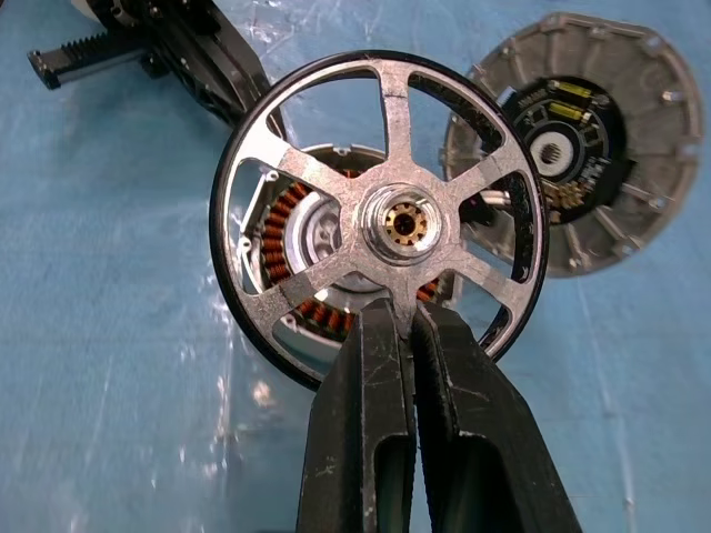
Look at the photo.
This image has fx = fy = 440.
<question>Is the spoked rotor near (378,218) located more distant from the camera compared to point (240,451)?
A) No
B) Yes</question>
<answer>A</answer>
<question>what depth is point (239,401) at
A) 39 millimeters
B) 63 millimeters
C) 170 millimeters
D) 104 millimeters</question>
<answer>C</answer>
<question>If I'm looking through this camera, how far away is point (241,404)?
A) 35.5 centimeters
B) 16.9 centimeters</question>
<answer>B</answer>
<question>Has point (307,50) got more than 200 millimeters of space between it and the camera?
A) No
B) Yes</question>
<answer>B</answer>
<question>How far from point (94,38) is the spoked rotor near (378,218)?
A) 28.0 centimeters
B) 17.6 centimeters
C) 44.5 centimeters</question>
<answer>B</answer>
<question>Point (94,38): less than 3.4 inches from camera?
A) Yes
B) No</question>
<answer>B</answer>
